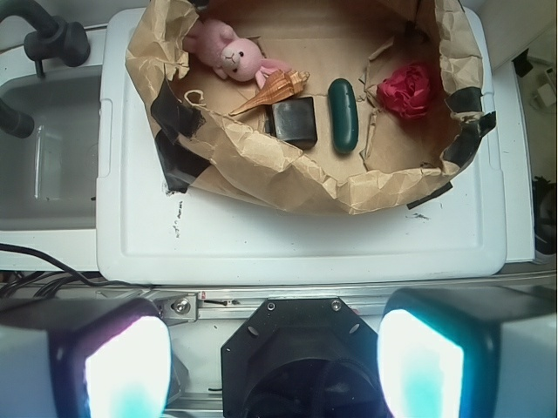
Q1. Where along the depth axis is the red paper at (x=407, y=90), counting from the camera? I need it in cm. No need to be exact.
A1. The red paper at (x=407, y=90) sits about 26 cm away.

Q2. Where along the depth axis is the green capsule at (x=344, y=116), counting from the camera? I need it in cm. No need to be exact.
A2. The green capsule at (x=344, y=116) sits about 28 cm away.

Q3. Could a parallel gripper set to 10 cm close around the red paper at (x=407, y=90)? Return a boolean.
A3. True

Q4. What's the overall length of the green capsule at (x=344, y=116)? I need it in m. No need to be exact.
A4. About 0.08 m, I think.

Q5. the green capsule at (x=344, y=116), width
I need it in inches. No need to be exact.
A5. I'd say 1 in.

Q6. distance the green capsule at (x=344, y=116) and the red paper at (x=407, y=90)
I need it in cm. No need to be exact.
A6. Roughly 6 cm in a straight line.

